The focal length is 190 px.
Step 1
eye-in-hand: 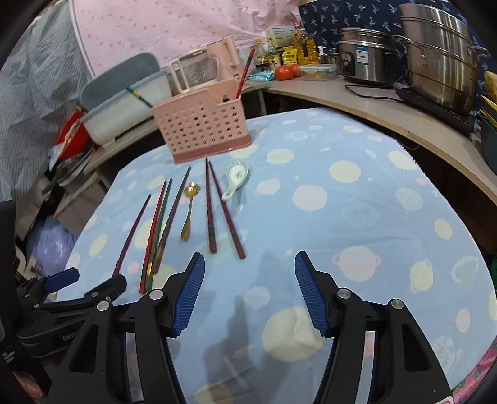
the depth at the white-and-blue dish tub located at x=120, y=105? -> 20.9 inches
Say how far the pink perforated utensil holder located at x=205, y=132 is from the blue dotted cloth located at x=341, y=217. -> 12.0 inches
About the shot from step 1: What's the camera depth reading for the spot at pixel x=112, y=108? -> 20.3 inches
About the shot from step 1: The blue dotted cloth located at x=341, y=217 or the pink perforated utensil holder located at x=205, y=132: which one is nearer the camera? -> the blue dotted cloth
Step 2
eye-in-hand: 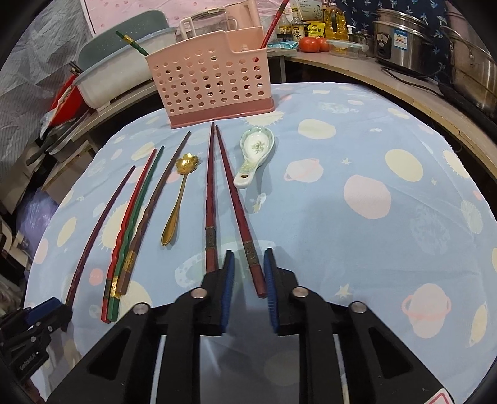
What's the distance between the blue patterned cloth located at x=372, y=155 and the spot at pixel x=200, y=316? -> 8.5 inches
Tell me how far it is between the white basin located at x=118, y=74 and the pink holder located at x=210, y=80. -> 19.2 inches
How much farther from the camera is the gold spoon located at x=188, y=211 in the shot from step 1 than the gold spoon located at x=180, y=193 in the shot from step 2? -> 3.9 inches
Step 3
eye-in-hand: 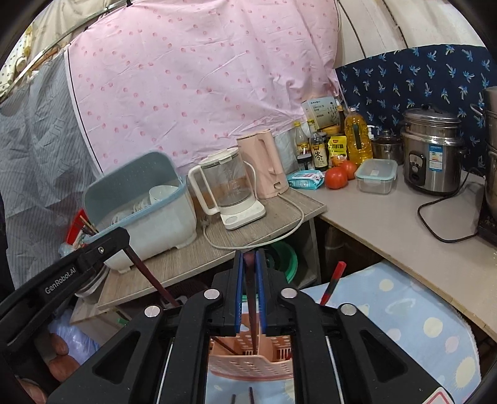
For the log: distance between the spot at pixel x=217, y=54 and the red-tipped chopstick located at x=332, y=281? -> 35.0 inches
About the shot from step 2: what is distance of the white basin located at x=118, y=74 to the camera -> 15.9 inches
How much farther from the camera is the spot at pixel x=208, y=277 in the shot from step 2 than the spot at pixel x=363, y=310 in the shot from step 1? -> 1.3 inches
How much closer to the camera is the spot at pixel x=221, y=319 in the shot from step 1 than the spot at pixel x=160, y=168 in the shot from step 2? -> 2.5 inches
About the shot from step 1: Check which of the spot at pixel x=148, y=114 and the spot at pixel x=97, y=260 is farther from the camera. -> the spot at pixel x=148, y=114
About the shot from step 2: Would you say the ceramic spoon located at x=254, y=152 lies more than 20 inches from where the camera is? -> nope
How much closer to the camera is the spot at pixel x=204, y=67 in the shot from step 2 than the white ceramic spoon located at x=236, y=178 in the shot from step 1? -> 3.6 inches
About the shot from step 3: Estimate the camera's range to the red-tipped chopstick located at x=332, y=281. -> 7.3 inches
